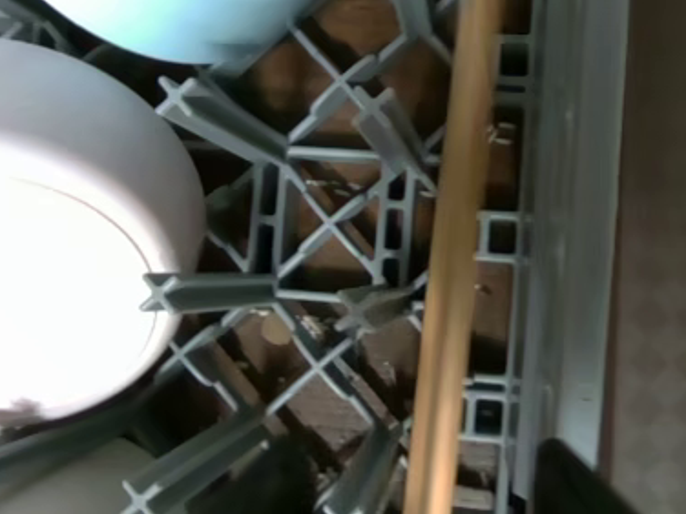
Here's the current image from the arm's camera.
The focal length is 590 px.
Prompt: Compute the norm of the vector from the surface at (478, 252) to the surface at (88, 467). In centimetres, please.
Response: Approximately 15.2 centimetres.

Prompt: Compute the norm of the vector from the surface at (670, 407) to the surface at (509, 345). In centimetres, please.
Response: Approximately 6.8 centimetres.

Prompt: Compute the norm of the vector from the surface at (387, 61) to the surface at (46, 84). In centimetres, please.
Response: Approximately 11.6 centimetres.

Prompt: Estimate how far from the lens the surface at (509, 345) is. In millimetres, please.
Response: It's roughly 215 millimetres from the lens.

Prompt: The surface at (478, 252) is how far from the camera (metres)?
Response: Estimated at 0.216 metres.

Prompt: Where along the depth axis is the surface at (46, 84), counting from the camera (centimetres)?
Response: 17.0 centimetres or so.

